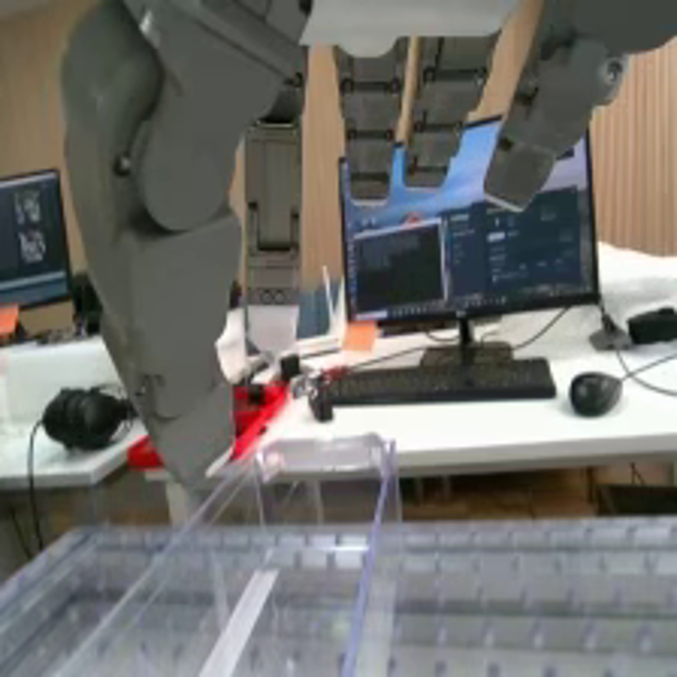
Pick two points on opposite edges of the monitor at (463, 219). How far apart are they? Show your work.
Actual span ≈ 52.5 cm
Opposite edges: (345, 229), (592, 210)
Span in pixels = sqrt((592 - 345)^2 + (229 - 210)^2) = 248 px
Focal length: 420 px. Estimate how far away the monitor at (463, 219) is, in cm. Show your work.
Distance = focal length * actual span / span in pixels = 420 * 52.5 / 248 = 88.9 cm
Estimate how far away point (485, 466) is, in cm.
57.4
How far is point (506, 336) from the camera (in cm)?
106.9
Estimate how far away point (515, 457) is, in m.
0.558
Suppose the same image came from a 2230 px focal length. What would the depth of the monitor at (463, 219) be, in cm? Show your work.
Distance = focal length * actual span / span in pixels = 2230 * 52.5 / 248 = 472.1 cm
